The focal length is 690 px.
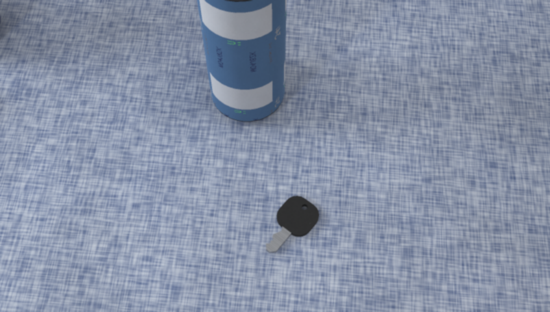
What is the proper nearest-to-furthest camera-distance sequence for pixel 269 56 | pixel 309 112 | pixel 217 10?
pixel 217 10 → pixel 269 56 → pixel 309 112

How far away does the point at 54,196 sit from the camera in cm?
45.8

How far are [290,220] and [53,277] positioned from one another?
0.154 m

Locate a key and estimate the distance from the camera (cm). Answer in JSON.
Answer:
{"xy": [293, 221], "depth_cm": 44.6}

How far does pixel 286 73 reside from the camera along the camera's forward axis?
0.506 meters

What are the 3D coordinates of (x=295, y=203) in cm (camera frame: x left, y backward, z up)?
(-1.3, -45.2, -3.1)

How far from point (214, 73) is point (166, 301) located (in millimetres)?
147

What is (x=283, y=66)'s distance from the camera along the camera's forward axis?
1.487ft

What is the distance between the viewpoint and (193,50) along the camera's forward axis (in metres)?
0.516

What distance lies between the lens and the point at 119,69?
1.664ft

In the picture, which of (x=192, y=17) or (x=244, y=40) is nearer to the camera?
(x=244, y=40)

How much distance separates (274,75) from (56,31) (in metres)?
0.189

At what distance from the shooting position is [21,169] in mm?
468

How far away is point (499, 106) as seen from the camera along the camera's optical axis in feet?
1.613

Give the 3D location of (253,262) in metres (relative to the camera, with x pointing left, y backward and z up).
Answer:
(0.014, -0.437, -0.067)

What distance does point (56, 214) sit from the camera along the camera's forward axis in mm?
452

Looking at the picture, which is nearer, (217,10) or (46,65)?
(217,10)
